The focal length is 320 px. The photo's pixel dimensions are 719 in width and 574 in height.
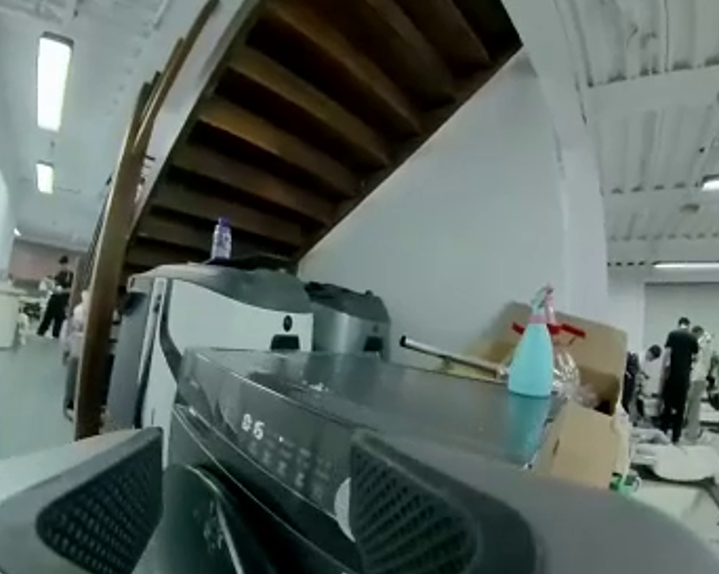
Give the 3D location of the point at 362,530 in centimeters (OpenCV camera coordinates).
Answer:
(0.6, 7.4, 8.7)

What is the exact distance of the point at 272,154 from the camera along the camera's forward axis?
1606 millimetres

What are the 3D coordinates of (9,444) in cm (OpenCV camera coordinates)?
(-176.7, 90.5, 91.7)

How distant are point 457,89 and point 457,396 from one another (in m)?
1.87

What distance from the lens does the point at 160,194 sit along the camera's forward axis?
4.732 feet

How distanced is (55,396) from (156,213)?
1773 millimetres

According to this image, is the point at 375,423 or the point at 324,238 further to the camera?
the point at 324,238

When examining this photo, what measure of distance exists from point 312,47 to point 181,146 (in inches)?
29.52

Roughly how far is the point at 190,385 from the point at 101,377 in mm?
1452

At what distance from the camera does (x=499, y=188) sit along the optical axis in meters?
1.75

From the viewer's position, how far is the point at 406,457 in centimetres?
7.8

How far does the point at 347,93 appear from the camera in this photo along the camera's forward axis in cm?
154.9

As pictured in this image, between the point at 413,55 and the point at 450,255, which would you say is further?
the point at 450,255

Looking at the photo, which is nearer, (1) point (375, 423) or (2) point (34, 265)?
(1) point (375, 423)

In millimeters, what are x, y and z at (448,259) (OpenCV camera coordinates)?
(496, -148, 1829)

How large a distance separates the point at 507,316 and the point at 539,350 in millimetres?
1154

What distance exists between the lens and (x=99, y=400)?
1.35 m

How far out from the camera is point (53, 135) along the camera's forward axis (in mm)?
2012

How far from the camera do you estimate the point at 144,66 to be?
1511 mm

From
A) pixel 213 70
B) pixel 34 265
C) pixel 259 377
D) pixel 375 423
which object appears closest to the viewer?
pixel 375 423

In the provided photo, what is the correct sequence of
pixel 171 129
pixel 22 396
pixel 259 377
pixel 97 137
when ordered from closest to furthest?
pixel 259 377 → pixel 171 129 → pixel 22 396 → pixel 97 137

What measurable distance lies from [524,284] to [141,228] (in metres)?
2.12

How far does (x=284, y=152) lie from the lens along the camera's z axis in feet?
5.27
